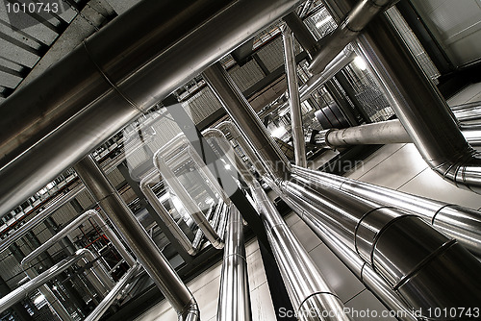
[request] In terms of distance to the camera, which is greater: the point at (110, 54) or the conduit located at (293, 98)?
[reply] conduit located at (293, 98)
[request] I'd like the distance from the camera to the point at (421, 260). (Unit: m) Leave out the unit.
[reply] 1.8
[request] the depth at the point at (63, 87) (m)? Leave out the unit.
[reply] 1.8
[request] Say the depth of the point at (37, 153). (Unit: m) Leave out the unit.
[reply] 1.8
